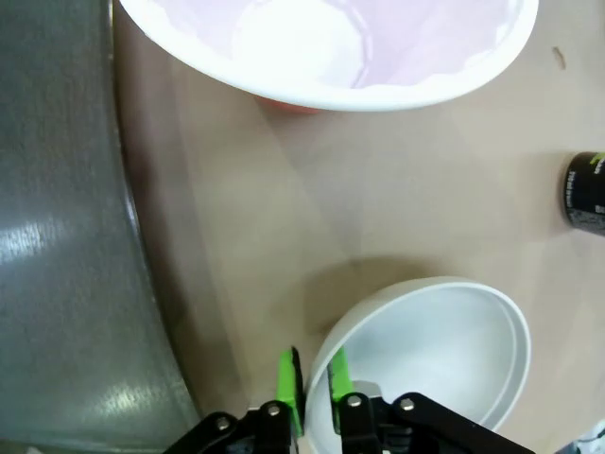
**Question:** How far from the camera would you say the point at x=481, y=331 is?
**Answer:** Around 14.7 centimeters

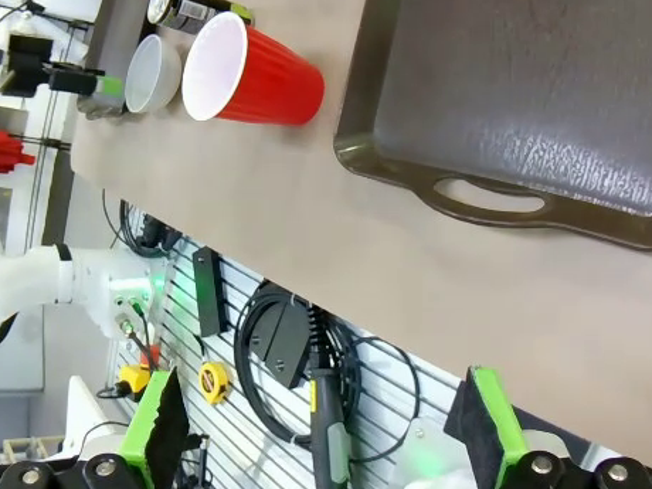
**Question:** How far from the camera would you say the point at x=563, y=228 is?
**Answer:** Around 28.7 centimeters

